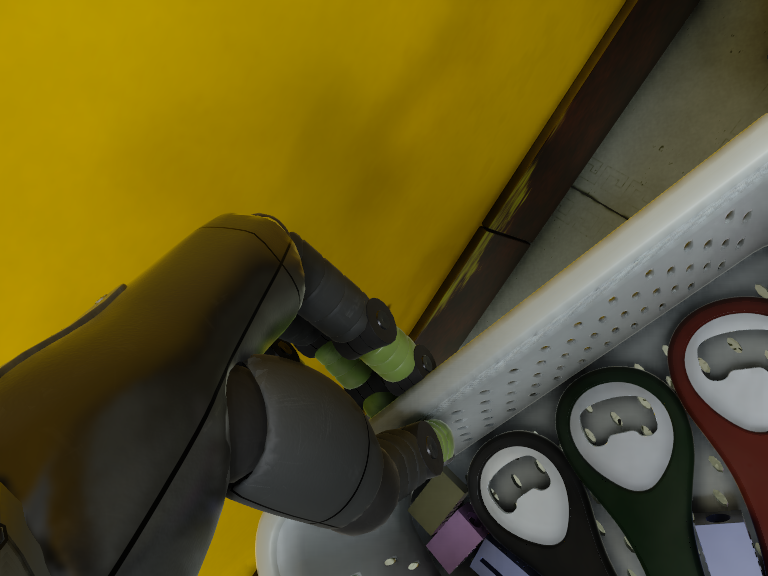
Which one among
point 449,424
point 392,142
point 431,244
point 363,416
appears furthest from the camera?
point 431,244

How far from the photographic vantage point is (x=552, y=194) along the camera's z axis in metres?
0.548

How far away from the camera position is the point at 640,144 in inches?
21.21

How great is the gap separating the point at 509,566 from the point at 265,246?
181 mm

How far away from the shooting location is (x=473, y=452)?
24.7cm

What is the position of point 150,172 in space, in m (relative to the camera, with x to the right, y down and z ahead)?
(-0.099, -0.049, 0.224)

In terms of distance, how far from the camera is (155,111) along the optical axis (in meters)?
0.210

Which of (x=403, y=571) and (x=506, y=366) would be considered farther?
(x=403, y=571)

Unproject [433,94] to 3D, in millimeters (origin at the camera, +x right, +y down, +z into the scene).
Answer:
(30, -119, 327)

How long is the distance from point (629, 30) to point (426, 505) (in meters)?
0.416

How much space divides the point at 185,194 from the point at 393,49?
0.433ft

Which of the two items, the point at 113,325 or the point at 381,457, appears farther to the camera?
the point at 381,457

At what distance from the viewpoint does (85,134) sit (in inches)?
7.74

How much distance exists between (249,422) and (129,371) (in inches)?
0.92

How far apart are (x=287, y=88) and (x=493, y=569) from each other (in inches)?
9.25

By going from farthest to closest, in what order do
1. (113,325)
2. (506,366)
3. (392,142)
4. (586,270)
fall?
1. (392,142)
2. (506,366)
3. (586,270)
4. (113,325)

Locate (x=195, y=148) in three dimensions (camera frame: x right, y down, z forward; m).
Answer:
(-0.083, -0.061, 0.233)

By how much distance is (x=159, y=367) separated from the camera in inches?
3.26

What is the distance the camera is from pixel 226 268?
0.111m

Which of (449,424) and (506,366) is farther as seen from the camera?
(449,424)

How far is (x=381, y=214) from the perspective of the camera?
366 mm

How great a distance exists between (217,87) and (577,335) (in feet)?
0.570

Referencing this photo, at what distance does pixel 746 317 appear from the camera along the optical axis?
19.4cm
